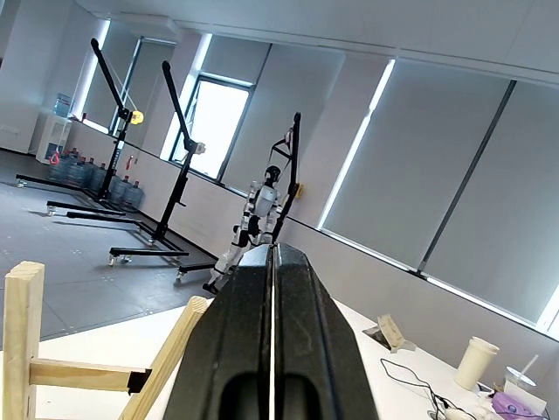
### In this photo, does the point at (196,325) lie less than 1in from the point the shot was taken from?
no

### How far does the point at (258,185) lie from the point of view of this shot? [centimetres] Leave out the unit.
209.2

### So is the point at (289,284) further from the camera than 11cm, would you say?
no

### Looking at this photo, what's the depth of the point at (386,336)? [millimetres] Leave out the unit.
1037

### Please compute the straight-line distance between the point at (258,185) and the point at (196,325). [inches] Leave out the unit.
81.4

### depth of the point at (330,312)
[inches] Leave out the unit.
2.4

